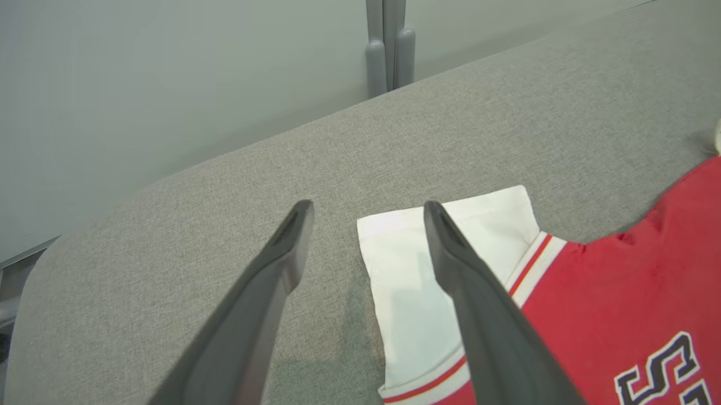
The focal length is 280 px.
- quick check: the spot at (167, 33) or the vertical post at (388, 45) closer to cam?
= spot at (167, 33)
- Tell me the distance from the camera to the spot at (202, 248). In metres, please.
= 0.232
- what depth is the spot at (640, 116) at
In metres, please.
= 0.246
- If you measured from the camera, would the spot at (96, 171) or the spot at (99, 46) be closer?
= spot at (99, 46)
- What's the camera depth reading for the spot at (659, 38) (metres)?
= 0.299
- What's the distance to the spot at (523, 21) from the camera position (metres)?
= 0.609
